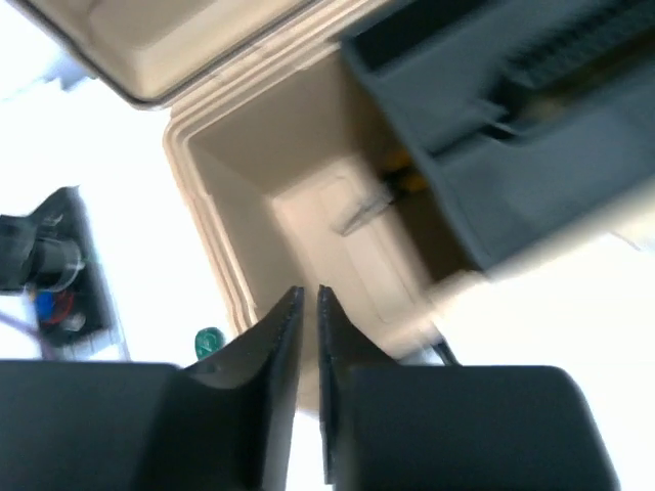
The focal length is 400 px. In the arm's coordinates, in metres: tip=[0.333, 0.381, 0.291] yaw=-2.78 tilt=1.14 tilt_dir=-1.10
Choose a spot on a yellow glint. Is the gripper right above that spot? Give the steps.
Yellow glint: at (404, 176)
Going straight down, the gripper lands at: (383, 330)
Error right in the image ≈ 0.028 m
Error up in the image ≈ 0.159 m
Image right, in the arm's axes = (cos(yaw), sin(yaw)) = (cos(-2.78), sin(-2.78)) = (-0.935, -0.354)
Image up, in the arm's axes = (-sin(yaw), cos(yaw)) = (0.354, -0.935)
Move = error right × image right + error up × image up = 0.028 × (-0.935, -0.354) + 0.159 × (0.354, -0.935) = (0.030, -0.159) m
Goal = tip + move = (0.333, 0.381) + (0.030, -0.159) = (0.363, 0.222) m
Distance to move = √(0.030² + (-0.159)²) = 0.162 m
Lined up (within 0.02 m)? 0.162 ≥ 0.02, so no
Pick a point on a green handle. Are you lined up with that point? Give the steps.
Green handle: at (208, 342)
Going straight down, the gripper lands at: (383, 330)
Error right in the image ≈ -0.187 m
Error up in the image ≈ -0.013 m
Image right, in the arm's axes = (cos(yaw), sin(yaw)) = (cos(-2.78), sin(-2.78)) = (-0.935, -0.354)
Image up, in the arm's axes = (-sin(yaw), cos(yaw)) = (0.354, -0.935)
Move = error right × image right + error up × image up = -0.187 × (-0.935, -0.354) + (-0.013) × (0.354, -0.935) = (0.170, 0.078) m
Goal = tip + move = (0.333, 0.381) + (0.170, 0.078) = (0.503, 0.459) m
Distance to move = √(0.170² + 0.078²) = 0.187 m
Lined up (within 0.02 m)? 0.187 ≥ 0.02, so no
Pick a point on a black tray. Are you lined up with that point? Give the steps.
Black tray: at (512, 113)
Going straight down, the gripper lands at: (383, 330)
Error right in the image ≈ 0.108 m
Error up in the image ≈ 0.143 m
Image right, in the arm's axes = (cos(yaw), sin(yaw)) = (cos(-2.78), sin(-2.78)) = (-0.935, -0.354)
Image up, in the arm's axes = (-sin(yaw), cos(yaw)) = (0.354, -0.935)
Move = error right × image right + error up × image up = 0.108 × (-0.935, -0.354) + 0.143 × (0.354, -0.935) = (-0.050, -0.172) m
Goal = tip + move = (0.333, 0.381) + (-0.050, -0.172) = (0.283, 0.209) m
Distance to move = √((-0.050)² + (-0.172)²) = 0.179 m
Lined up (within 0.02 m)? 0.179 ≥ 0.02, so no
